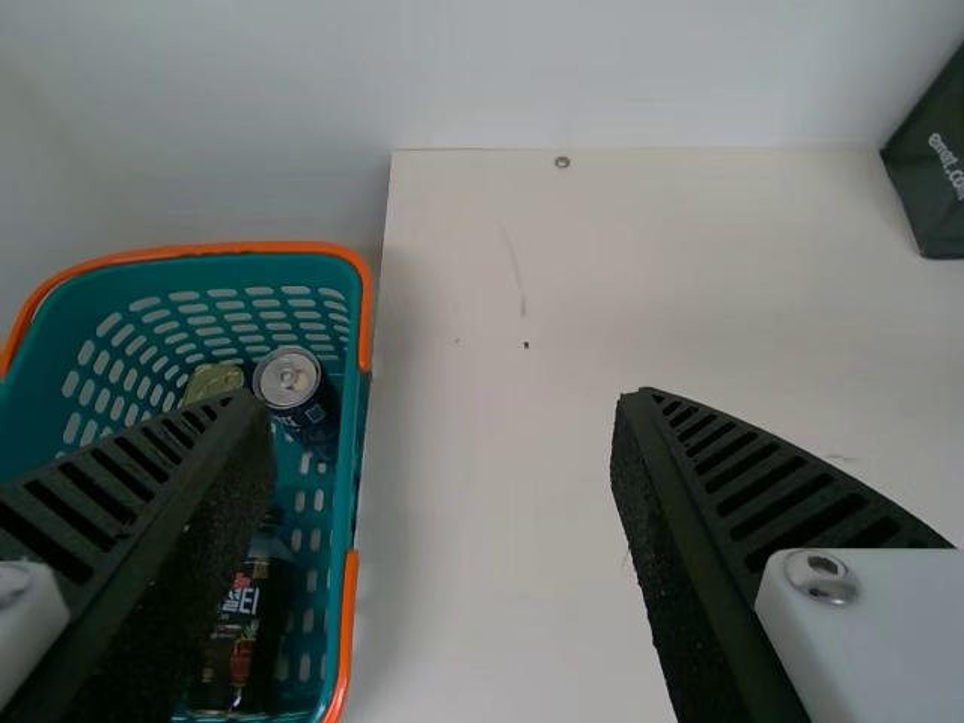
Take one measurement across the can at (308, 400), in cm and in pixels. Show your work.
Actual span ≈ 5.1 cm
Opposite edges: (280, 423), (331, 383)
Span in pixels = √((331 − 280)² + (423 − 383)²) = 65 px
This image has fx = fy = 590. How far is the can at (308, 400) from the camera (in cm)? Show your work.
Distance = focal length × actual span ÷ span in pixels = 590 × 5.1 ÷ 65 = 46.3 cm
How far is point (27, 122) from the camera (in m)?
0.543
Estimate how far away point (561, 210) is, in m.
0.557
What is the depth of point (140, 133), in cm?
57.8
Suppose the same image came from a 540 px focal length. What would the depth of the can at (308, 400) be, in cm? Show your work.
Distance = focal length × actual span ÷ span in pixels = 540 × 5.1 ÷ 65 = 42.4 cm
